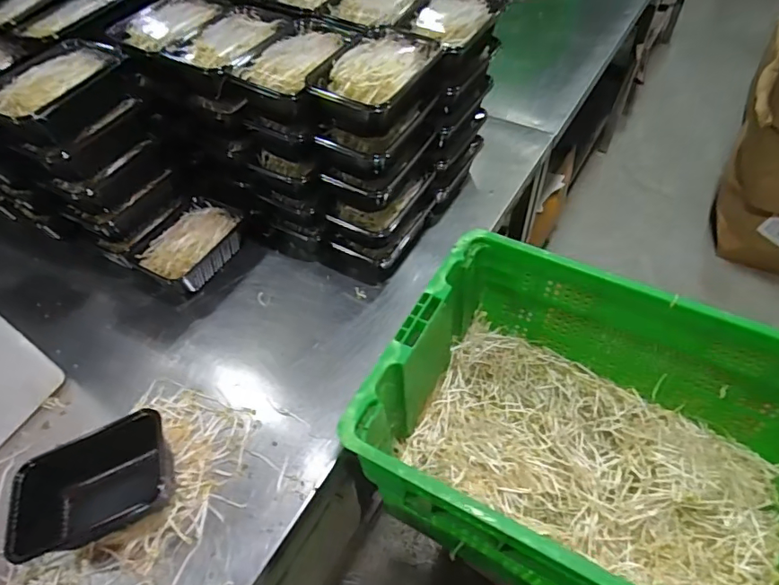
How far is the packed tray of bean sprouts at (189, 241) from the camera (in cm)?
86.9
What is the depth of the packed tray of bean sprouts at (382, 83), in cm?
68.0
